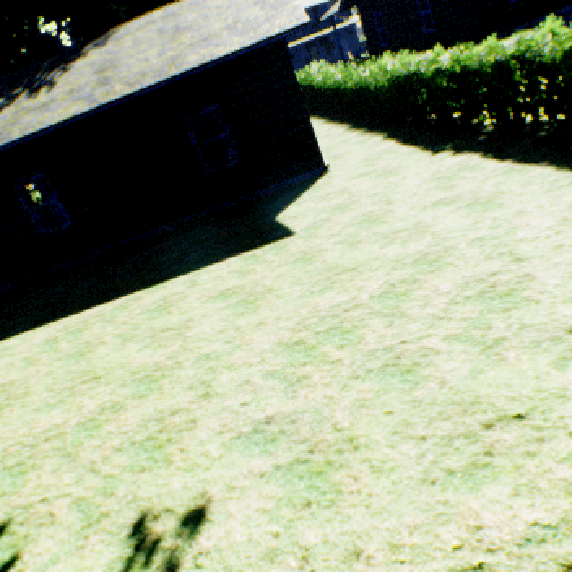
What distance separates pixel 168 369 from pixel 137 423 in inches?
42.1

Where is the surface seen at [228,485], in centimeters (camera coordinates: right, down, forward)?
(-50, 172, 446)

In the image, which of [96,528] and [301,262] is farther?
[301,262]

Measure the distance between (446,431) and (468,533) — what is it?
37.6 inches

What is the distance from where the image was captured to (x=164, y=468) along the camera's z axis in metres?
4.98

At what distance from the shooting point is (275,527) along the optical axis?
3.86 metres

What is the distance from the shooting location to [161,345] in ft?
25.2

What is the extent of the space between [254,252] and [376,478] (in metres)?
6.67

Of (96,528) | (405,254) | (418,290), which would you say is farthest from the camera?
(405,254)

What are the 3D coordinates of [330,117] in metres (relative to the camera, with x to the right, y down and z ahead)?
(2.13, -8.01, 24.94)

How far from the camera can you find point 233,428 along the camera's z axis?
5.18 m

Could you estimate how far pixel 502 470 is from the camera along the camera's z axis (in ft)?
11.8

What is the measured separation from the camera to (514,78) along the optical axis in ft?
33.9

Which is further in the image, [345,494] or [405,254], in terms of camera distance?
[405,254]

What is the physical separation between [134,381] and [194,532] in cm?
319

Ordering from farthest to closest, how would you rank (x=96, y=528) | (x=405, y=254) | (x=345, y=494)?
(x=405, y=254) > (x=96, y=528) > (x=345, y=494)

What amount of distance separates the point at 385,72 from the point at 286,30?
5.45 metres

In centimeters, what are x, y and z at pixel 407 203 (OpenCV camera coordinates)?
(221, -149, 951)

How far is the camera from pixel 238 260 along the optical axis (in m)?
10.0

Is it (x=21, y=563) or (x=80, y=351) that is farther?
(x=80, y=351)

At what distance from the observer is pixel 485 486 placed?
3539mm

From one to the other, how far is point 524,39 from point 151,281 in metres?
8.57

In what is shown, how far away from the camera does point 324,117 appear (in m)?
25.9
